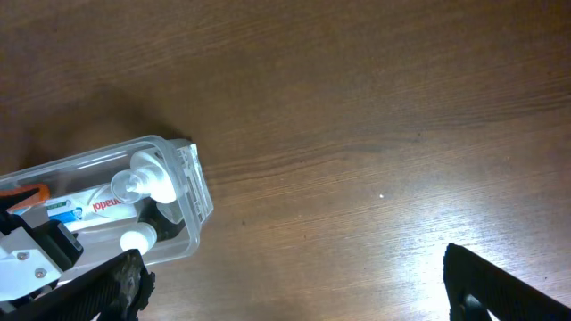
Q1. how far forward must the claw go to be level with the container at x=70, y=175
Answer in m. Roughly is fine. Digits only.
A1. 0.29

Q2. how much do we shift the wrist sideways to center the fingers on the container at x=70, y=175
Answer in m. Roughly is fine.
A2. left by 0.30

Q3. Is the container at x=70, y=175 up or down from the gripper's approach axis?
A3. down

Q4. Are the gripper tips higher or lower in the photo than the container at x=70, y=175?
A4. lower

